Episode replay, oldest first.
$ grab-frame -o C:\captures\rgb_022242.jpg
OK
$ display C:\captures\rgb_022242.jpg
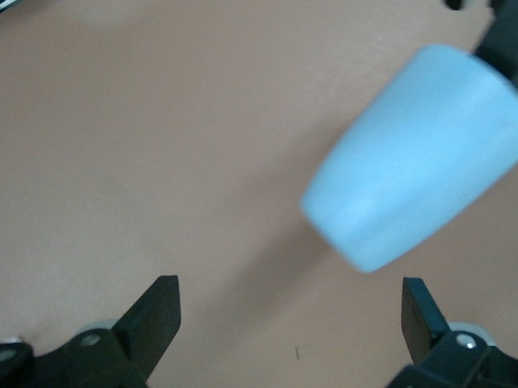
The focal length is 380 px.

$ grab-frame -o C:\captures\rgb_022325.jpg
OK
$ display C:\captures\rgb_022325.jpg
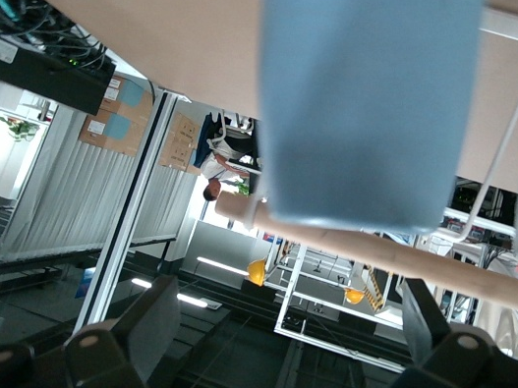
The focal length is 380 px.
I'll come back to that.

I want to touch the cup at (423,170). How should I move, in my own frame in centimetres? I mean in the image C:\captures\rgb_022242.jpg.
It needs 7.7 centimeters to the right, 4.7 centimeters up and 7.3 centimeters forward.
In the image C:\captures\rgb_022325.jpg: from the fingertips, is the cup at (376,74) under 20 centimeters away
Yes.
